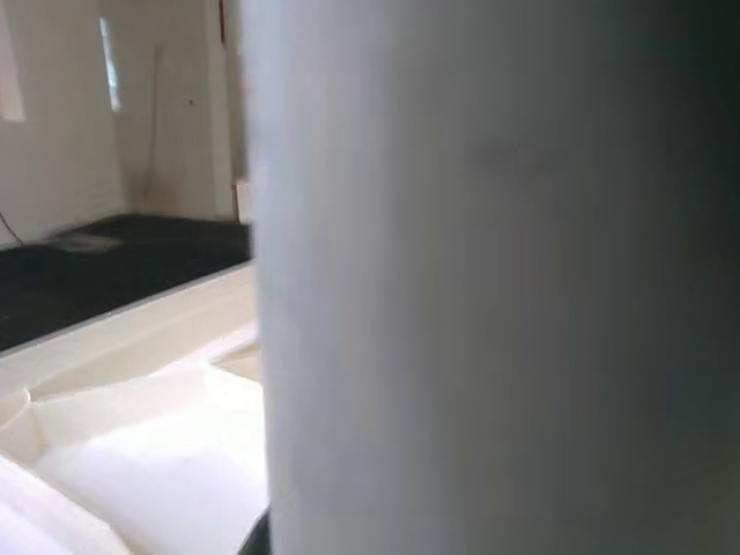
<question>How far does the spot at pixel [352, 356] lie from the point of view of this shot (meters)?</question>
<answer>roughly 0.059 m</answer>
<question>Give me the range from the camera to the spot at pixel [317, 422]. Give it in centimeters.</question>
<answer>roughly 6.5 cm</answer>
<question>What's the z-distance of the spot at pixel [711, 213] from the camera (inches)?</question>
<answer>roughly 2.0 in</answer>
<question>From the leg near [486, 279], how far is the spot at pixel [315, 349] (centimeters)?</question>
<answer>roughly 2.7 cm</answer>
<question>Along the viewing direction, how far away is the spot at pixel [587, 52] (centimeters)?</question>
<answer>roughly 3.8 cm</answer>
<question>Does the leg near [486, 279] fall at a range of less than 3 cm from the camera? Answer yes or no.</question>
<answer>no</answer>
